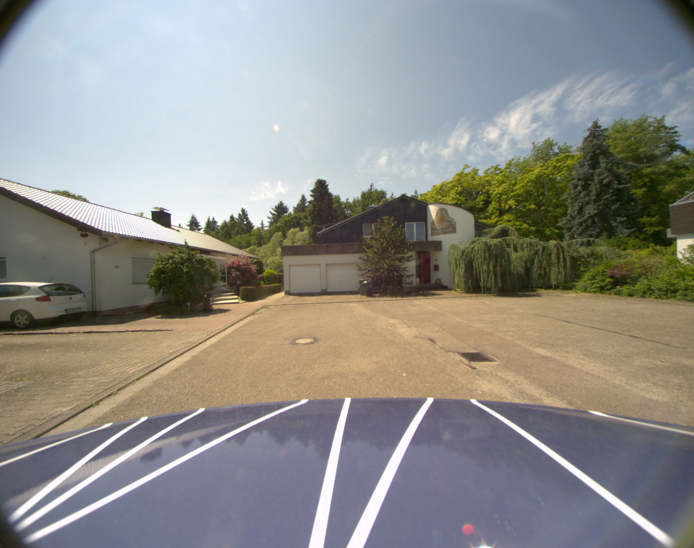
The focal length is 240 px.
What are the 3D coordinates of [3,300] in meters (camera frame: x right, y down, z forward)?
(-11.73, 0.82, 8.29)

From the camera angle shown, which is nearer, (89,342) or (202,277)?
(89,342)

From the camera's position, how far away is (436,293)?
15916mm

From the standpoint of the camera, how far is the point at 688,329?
590cm

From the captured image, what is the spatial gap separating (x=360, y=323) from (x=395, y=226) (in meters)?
12.8

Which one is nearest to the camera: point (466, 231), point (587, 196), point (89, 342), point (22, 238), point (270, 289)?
point (89, 342)

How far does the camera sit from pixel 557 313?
8.54 meters

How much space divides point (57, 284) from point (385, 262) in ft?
52.1

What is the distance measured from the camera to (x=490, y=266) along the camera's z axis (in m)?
13.1

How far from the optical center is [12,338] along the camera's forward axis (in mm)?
7397

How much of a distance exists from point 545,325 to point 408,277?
369 inches

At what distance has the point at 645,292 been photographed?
10.2m

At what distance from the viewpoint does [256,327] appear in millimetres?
8274

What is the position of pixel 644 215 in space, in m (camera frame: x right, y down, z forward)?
(36.65, -7.55, 30.18)

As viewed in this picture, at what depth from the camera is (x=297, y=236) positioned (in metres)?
56.2

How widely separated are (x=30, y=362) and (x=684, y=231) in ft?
77.9

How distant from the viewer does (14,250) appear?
10.4 m

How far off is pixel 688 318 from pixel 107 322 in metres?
19.8

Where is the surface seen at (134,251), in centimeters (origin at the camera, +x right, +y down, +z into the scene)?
(-1067, -127, 1216)

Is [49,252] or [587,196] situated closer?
[49,252]

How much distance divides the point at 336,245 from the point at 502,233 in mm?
11905

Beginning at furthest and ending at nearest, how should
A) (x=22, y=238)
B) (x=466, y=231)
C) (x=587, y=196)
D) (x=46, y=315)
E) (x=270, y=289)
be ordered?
(x=587, y=196) > (x=270, y=289) > (x=466, y=231) > (x=22, y=238) > (x=46, y=315)

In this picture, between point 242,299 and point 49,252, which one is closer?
point 49,252
